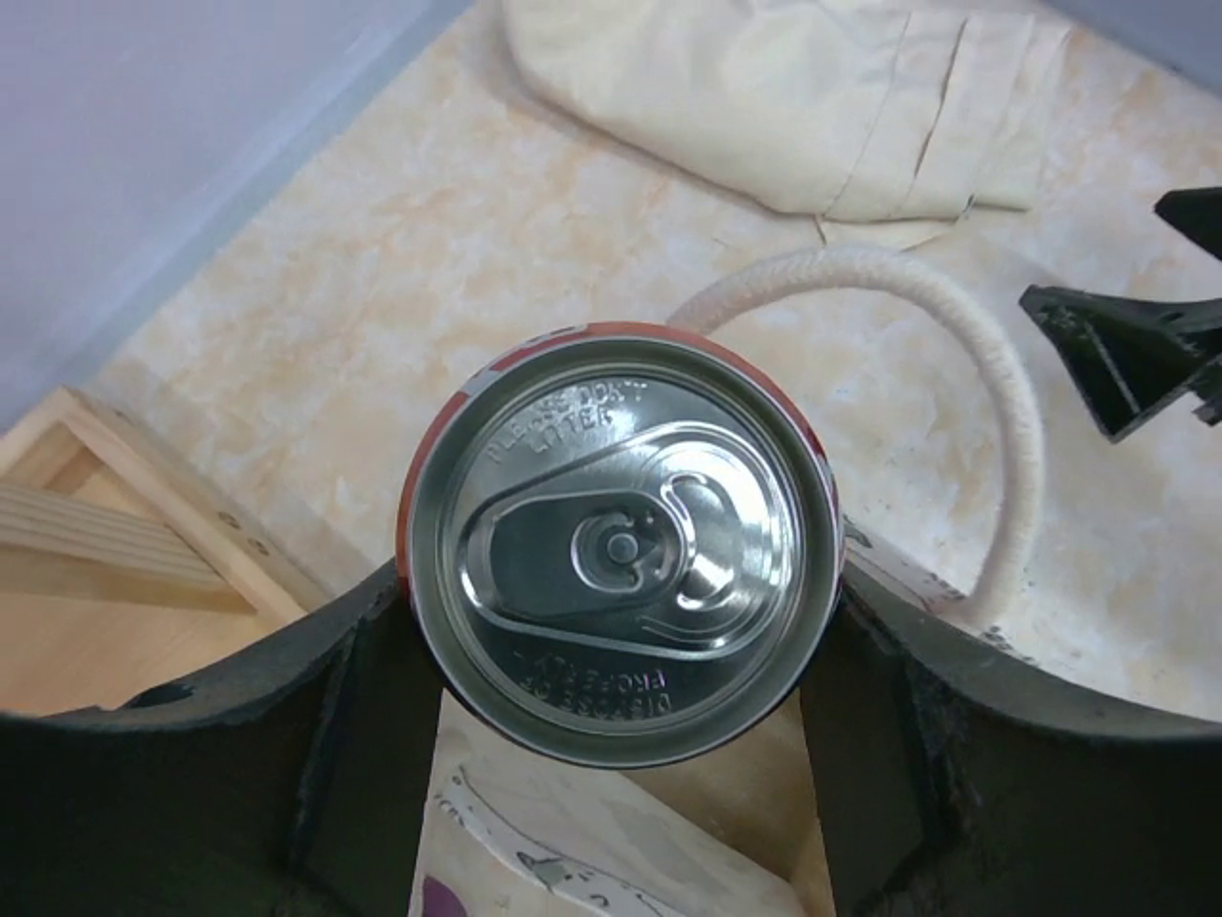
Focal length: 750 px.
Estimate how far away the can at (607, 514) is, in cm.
10.3
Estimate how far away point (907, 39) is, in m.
0.452
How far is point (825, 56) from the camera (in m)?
0.428
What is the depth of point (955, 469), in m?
0.408
